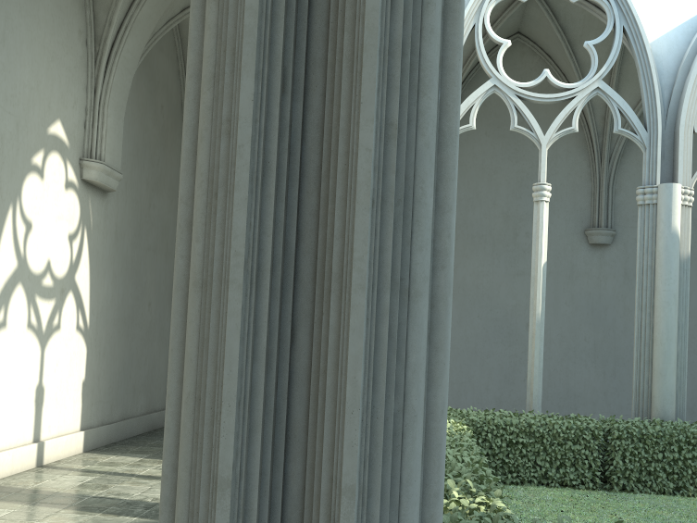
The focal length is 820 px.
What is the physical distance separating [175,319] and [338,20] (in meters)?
1.23

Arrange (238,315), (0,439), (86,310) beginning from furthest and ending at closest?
1. (86,310)
2. (0,439)
3. (238,315)

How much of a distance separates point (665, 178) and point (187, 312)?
9839 millimetres

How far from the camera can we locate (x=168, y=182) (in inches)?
598

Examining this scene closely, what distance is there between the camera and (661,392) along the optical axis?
35.2ft

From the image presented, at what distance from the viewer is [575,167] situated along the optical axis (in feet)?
51.1

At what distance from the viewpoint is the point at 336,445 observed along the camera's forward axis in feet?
8.84

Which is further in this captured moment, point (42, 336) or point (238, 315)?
point (42, 336)

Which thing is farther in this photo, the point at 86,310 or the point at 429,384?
the point at 86,310

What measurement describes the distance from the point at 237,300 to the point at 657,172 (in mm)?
9697

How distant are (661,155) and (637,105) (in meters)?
4.00

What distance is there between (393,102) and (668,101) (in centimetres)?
991

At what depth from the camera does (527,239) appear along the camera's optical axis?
611 inches

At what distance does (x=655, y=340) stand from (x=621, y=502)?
2571 mm

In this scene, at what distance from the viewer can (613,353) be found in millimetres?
15179

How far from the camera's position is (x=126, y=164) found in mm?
13029

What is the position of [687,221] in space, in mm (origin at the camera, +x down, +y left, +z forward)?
(-537, -4597, 11156)

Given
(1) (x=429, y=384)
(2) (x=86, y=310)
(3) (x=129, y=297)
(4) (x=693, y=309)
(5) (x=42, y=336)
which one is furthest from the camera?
(4) (x=693, y=309)

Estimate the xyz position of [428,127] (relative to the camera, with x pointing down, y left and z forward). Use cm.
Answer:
(-48, -28, 294)

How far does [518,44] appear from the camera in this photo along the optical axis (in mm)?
15914

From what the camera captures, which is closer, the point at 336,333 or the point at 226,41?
the point at 336,333

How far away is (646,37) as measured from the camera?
1165cm

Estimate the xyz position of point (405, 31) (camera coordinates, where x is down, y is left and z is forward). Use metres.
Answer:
(-0.80, -0.20, 2.90)
